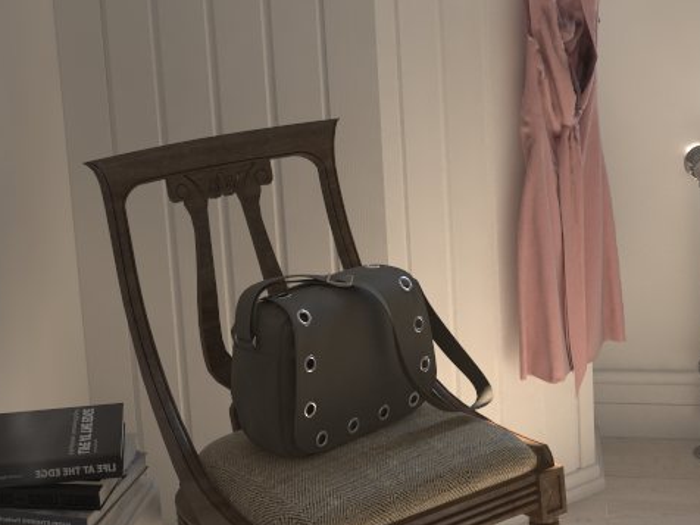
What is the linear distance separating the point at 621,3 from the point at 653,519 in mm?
1077

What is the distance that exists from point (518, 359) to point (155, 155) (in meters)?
0.97

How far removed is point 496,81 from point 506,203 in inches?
9.5

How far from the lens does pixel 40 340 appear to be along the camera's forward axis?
7.64ft

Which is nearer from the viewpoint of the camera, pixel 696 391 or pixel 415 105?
pixel 415 105

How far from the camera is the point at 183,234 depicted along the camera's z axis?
8.09 feet

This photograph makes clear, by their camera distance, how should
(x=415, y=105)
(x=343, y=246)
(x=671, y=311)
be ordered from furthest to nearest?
(x=671, y=311) > (x=415, y=105) > (x=343, y=246)

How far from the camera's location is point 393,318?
1939 mm

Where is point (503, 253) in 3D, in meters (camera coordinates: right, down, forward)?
(0.30, -0.02, 2.59)

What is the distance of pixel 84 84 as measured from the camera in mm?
2411

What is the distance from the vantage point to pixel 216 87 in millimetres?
2384

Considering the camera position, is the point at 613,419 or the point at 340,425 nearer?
the point at 340,425

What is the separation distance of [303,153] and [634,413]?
1.28m

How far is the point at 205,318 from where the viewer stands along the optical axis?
207 cm

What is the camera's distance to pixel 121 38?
7.80 ft

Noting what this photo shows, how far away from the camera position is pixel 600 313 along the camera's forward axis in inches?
108

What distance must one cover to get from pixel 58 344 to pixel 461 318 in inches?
30.3

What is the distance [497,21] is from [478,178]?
30 centimetres

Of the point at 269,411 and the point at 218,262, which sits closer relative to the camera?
the point at 269,411

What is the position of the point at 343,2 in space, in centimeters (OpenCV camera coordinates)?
(-1, -46, 230)

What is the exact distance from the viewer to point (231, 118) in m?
2.39

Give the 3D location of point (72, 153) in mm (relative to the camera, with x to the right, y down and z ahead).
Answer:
(-532, -207, 2452)

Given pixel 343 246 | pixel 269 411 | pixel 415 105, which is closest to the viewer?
pixel 269 411
